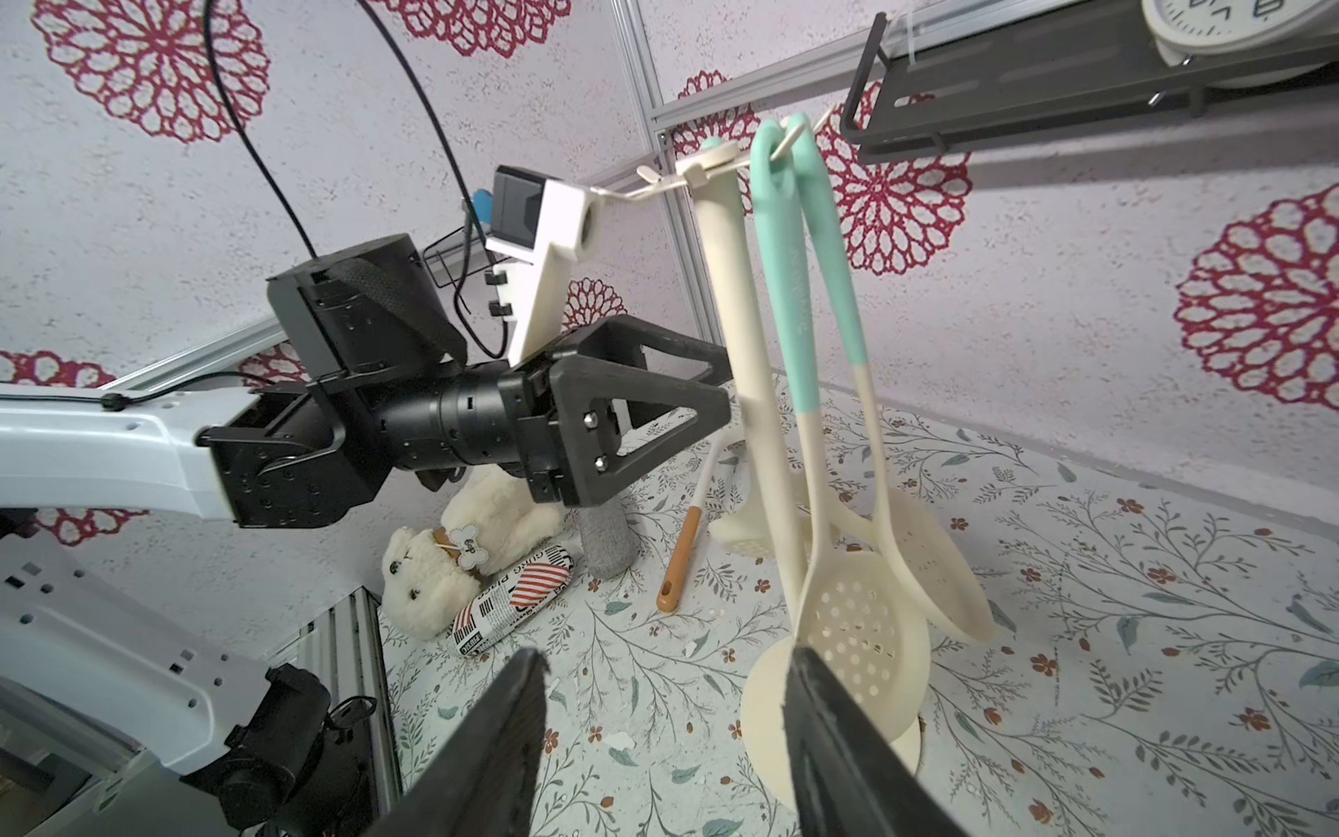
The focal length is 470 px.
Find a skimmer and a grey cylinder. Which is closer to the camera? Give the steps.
Skimmer: at (862, 637), depth ≈ 27.7 cm
Grey cylinder: at (609, 536), depth ≈ 59.3 cm
Depths: 27.7 < 59.3
Answer: skimmer
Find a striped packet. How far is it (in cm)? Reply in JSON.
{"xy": [515, 593], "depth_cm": 56.2}
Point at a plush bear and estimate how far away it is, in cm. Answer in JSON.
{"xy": [448, 559], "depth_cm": 59.7}
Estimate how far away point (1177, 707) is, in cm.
32.7
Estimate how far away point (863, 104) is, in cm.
50.4
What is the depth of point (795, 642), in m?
0.276
